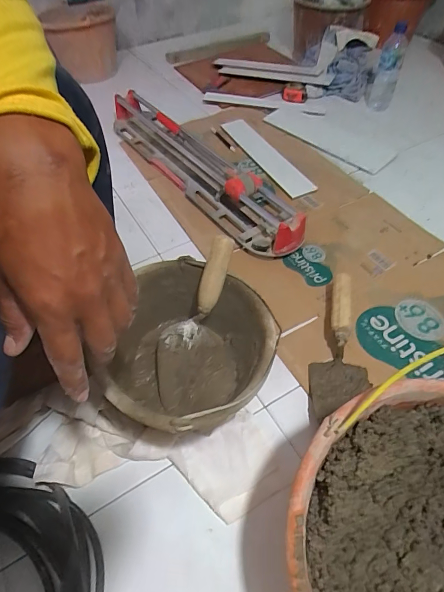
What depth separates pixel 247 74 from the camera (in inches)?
50.78

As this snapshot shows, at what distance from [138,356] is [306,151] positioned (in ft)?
2.518

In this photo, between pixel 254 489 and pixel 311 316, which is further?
pixel 311 316

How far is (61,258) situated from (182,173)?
2.531 ft

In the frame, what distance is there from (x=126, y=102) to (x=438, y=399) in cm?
113.2

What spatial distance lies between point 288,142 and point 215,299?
0.724m

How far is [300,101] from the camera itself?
1189mm

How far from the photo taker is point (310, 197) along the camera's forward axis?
2.982ft

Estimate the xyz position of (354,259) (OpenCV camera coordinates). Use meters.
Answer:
(0.274, -0.076, 0.763)

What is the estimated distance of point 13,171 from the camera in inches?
8.63

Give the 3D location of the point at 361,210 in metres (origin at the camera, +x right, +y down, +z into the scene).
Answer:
(0.328, -0.201, 0.864)

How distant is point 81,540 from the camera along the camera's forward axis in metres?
0.464

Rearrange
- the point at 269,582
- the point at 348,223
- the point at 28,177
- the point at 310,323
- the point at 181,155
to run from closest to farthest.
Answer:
the point at 28,177 < the point at 269,582 < the point at 310,323 < the point at 348,223 < the point at 181,155

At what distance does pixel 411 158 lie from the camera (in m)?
0.939

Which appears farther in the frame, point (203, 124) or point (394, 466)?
point (203, 124)

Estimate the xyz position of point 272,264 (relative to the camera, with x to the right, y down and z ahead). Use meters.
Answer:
(0.104, -0.066, 0.757)

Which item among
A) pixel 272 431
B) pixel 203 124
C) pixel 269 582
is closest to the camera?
pixel 269 582

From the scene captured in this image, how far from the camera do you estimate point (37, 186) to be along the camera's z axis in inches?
8.82

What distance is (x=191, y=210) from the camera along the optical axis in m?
0.881

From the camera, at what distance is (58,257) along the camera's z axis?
0.779 ft

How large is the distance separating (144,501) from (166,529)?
0.149 ft

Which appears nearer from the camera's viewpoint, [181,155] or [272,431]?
[272,431]

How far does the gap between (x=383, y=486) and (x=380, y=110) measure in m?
1.123
